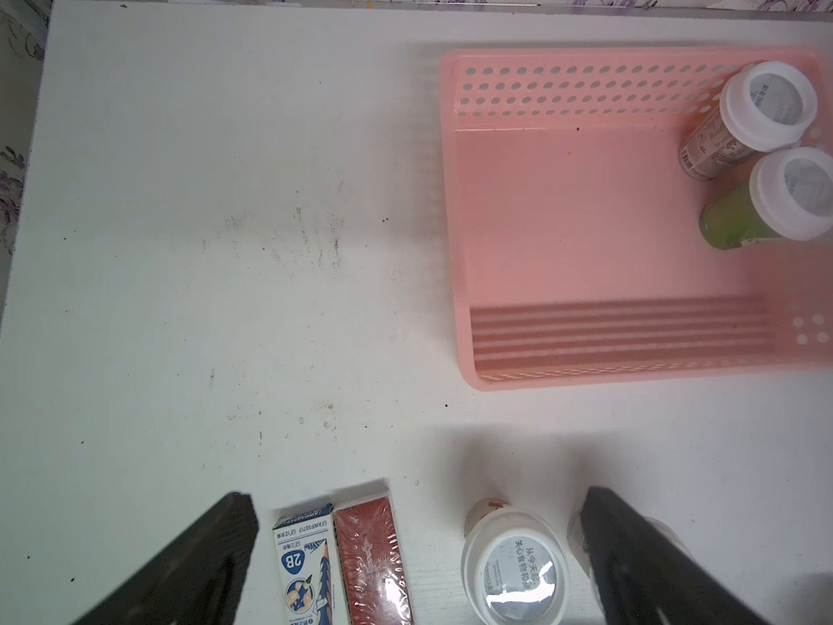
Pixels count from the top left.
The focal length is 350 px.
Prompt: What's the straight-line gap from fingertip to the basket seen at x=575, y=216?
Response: 0.328 m

